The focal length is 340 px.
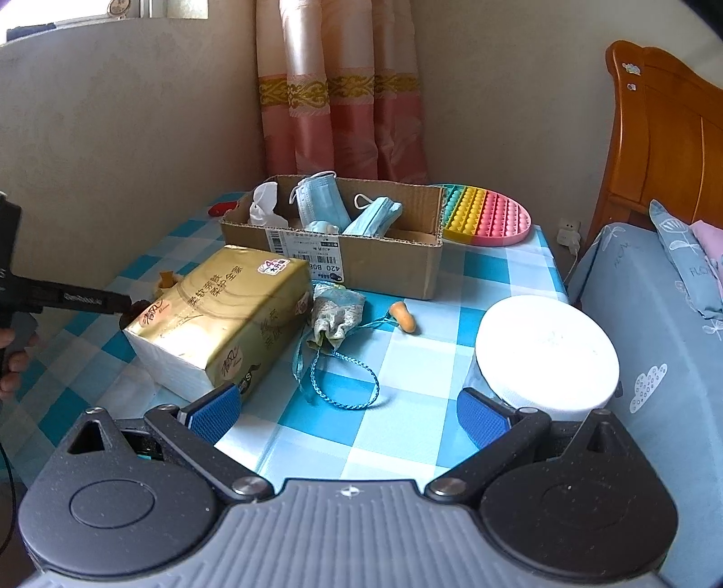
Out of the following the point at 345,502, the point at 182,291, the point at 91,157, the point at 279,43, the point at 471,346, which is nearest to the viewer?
the point at 345,502

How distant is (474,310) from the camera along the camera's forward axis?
0.31 m

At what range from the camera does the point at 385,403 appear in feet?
0.78

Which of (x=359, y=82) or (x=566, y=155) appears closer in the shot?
(x=359, y=82)

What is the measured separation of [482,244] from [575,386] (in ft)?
0.96

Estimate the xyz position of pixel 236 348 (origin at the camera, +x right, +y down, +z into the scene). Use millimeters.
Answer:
(-76, 24, 212)

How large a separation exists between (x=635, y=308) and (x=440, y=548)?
842 mm

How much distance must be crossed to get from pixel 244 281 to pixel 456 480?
22.8cm

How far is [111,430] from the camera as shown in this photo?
0.07 metres

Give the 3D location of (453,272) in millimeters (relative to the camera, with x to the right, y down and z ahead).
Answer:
(113, -43, 365)

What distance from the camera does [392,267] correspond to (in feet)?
1.02

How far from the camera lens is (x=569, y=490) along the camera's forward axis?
1.88 inches

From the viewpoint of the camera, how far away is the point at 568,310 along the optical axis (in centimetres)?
20.0

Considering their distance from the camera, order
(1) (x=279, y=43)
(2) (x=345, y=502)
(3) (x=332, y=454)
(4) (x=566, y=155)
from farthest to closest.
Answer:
(4) (x=566, y=155), (1) (x=279, y=43), (3) (x=332, y=454), (2) (x=345, y=502)

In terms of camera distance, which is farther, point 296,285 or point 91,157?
point 91,157

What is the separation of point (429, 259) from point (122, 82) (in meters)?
0.46

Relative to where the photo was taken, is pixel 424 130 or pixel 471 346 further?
pixel 424 130

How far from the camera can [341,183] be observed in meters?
0.40

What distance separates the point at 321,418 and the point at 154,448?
15.9 cm

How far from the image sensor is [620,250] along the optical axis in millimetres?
685

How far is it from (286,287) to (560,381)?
0.665ft

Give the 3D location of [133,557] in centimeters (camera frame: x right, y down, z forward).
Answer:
(-3.3, 3.7, 3.2)

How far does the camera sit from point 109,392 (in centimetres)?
24.0
